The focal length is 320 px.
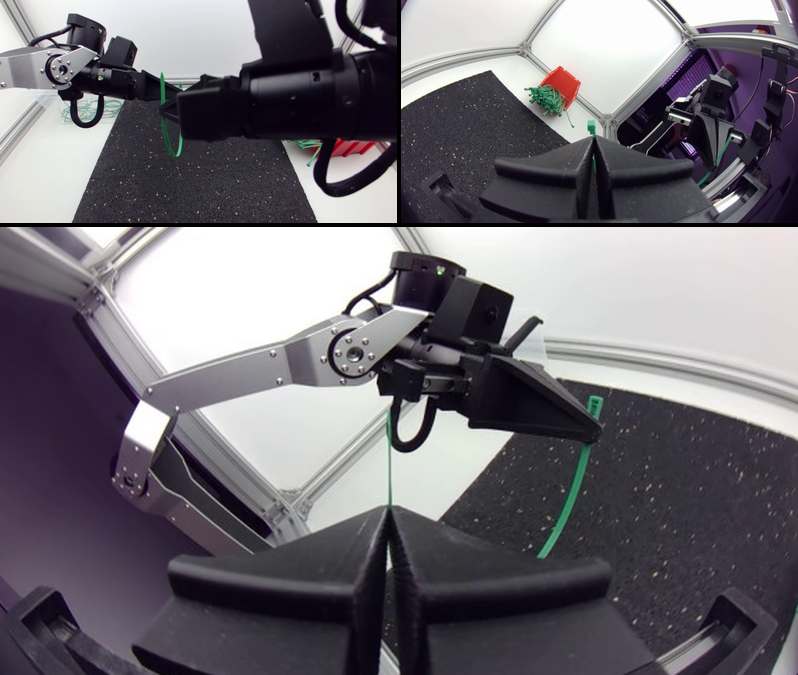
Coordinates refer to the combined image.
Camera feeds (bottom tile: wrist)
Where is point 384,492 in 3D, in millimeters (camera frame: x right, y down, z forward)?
(-31, 91, 670)

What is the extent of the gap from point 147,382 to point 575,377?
35.86 inches

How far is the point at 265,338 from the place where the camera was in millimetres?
639

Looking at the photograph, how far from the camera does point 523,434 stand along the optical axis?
1.814 feet

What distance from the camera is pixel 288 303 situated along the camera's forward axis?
0.641m

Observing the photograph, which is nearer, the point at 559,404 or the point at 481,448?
the point at 559,404

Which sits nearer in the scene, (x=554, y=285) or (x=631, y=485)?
(x=631, y=485)

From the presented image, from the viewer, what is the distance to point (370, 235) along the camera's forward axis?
0.683m

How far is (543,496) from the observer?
44.5cm

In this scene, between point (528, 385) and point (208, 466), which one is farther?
point (208, 466)

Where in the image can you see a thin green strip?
(389, 469)

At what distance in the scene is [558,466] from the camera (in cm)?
46.6

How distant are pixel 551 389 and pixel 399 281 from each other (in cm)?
15.9

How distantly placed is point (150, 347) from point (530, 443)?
0.805m

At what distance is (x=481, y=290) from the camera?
195 mm

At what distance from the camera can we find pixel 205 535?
0.266 metres

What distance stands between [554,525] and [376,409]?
1.873 ft

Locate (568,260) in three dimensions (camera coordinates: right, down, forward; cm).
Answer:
(34.9, -37.9, 48.5)
